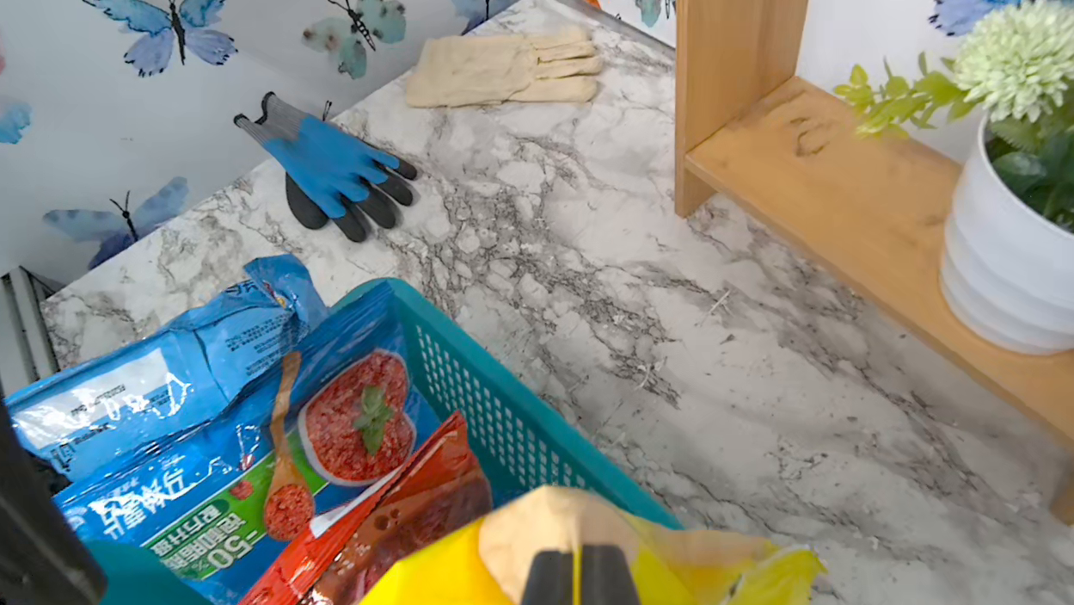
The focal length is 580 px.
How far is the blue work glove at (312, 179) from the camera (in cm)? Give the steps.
Physical span ≈ 10.6 cm
Edges: (295, 214), (338, 129)
Span in pixels = sqrt((338 - 295)^2 + (214 - 129)^2) = 95 px
Distance from the camera = focal length * physical span / span in pixels = 580 * 10.6 / 95 = 64.7 cm
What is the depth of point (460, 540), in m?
0.115
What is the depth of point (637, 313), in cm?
50.4
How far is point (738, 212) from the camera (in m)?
0.556
